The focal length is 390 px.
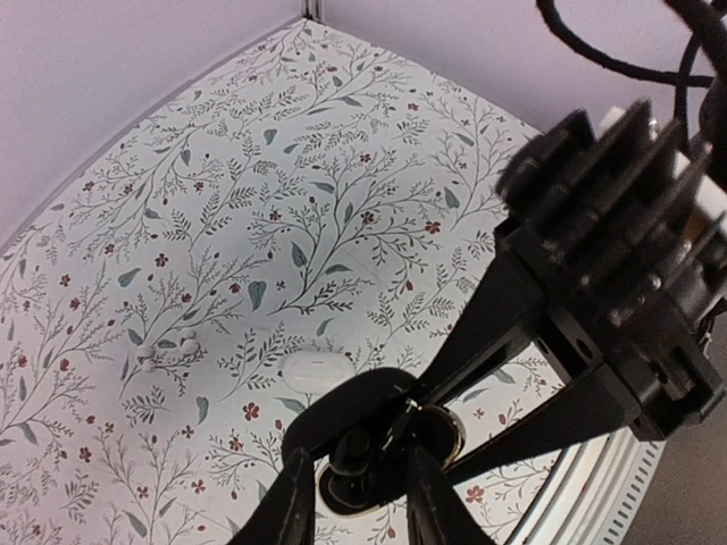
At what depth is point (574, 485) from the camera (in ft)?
1.030

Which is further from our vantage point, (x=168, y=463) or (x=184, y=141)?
(x=184, y=141)

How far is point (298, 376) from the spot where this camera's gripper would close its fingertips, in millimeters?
252

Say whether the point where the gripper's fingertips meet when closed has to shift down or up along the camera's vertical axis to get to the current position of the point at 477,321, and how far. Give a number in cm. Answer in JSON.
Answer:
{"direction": "up", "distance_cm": 3.5}

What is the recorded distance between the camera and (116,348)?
35.7 centimetres

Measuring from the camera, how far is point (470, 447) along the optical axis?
33.4 centimetres

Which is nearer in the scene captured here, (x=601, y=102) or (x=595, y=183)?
(x=595, y=183)

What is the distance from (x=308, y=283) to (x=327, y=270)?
0.96 inches

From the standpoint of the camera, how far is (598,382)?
0.092 metres

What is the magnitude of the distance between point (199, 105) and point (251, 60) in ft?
0.421

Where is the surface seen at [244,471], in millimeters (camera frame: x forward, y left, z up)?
(315, 107, -190)

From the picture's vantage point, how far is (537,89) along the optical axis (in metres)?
0.522

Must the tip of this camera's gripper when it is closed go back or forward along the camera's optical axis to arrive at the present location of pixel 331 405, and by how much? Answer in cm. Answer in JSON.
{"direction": "forward", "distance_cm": 2.0}

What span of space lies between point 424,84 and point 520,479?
54.9 centimetres

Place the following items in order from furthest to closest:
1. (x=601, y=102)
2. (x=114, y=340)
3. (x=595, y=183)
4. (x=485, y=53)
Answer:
(x=485, y=53) → (x=601, y=102) → (x=114, y=340) → (x=595, y=183)

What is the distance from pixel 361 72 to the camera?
0.561m

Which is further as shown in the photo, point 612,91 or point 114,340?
point 612,91

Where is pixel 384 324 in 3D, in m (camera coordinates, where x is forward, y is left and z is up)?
(0.386, -0.024, -0.057)

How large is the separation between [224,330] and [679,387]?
1.223 feet

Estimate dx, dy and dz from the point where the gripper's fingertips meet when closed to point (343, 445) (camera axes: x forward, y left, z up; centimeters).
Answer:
(1.1, 0.5, 0.0)

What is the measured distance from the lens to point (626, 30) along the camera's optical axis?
35.9 cm

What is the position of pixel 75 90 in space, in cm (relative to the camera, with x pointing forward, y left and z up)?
(39.9, 39.5, 24.6)

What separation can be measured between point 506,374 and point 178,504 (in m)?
0.350

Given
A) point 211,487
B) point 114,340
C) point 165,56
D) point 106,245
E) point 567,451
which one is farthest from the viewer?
point 165,56

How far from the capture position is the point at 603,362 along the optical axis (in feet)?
0.304

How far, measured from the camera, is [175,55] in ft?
1.662

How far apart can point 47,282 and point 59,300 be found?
4.0 centimetres
